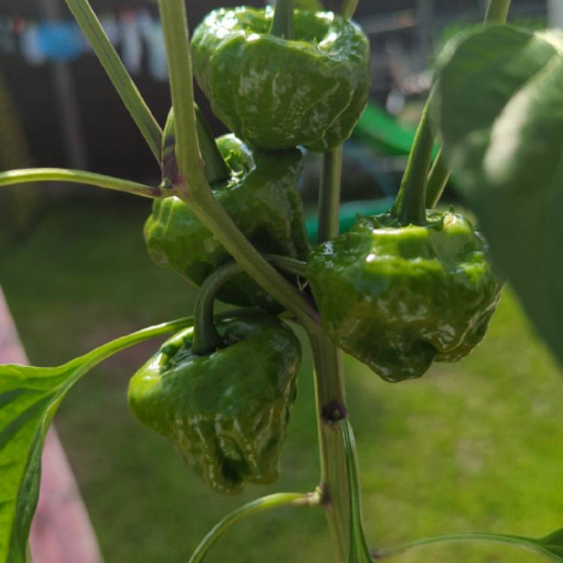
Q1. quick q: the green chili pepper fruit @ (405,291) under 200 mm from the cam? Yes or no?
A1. No

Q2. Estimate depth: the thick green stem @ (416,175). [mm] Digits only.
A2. 289

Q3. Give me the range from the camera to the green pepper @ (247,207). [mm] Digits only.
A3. 322

